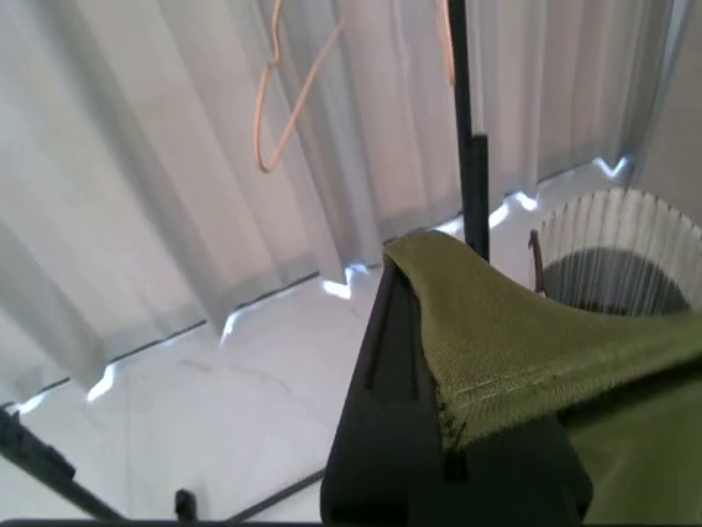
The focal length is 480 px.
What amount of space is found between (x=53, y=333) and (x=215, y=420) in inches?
20.27

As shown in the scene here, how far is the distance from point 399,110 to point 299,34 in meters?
0.372

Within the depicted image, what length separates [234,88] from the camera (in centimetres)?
119.8

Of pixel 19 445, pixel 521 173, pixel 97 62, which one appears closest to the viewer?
pixel 19 445

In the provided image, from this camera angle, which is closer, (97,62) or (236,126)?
(97,62)

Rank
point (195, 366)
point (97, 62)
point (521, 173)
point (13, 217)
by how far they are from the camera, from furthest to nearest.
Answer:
point (521, 173)
point (195, 366)
point (13, 217)
point (97, 62)

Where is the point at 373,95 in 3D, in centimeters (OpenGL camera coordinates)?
(6.6, 46.9, -132.5)

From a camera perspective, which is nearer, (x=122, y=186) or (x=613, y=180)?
(x=122, y=186)

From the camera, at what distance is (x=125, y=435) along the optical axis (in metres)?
1.319

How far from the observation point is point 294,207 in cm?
147.7

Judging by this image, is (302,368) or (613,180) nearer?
(302,368)

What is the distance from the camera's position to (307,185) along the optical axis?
4.500 feet

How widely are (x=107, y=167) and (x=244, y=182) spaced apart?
0.340m

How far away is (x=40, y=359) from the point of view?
1.414 metres

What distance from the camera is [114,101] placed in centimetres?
110.7

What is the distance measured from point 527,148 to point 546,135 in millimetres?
118

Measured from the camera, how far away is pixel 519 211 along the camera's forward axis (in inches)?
67.11

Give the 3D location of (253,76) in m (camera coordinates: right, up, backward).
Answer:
(-0.238, 0.462, -1.191)

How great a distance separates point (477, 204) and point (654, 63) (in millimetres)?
1360

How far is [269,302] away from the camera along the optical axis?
62.92 inches

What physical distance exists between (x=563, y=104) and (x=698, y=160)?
0.475 m

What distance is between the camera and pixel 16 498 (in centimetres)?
123.6

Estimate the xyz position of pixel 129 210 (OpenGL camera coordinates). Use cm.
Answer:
(-57.8, 14.0, -128.1)
